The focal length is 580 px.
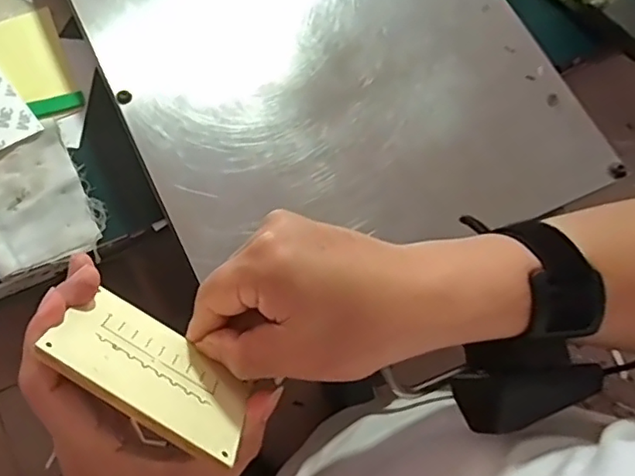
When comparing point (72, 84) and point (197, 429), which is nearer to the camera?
point (197, 429)

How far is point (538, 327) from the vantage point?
11.78 inches

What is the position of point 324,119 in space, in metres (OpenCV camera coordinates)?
(0.001, -0.082, 0.416)

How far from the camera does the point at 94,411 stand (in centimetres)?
25.6

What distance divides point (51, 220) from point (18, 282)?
4.9 cm

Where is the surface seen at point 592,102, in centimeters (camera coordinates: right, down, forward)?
(64.3, -33.5, 164.7)

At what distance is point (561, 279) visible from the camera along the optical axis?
0.295m

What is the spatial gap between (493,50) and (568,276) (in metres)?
0.220

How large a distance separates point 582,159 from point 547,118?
3.6cm

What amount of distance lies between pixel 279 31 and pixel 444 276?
0.235m

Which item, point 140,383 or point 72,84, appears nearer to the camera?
point 140,383

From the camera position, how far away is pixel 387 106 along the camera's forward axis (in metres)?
0.428

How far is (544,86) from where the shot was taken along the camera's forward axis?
45.2 centimetres

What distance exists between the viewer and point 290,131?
1.328ft

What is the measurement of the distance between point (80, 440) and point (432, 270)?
7.09 inches

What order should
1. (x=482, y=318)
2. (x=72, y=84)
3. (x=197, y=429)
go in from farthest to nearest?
(x=72, y=84)
(x=482, y=318)
(x=197, y=429)

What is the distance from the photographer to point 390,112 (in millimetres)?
427

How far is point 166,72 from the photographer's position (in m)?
0.401

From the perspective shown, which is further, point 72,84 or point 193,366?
point 72,84

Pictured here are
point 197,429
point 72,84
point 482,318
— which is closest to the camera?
point 197,429

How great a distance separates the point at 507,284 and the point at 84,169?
0.940ft

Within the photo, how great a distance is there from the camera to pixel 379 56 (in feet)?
1.437

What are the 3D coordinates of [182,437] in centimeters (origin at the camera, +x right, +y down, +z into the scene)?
(-5.9, 8.7, 24.7)
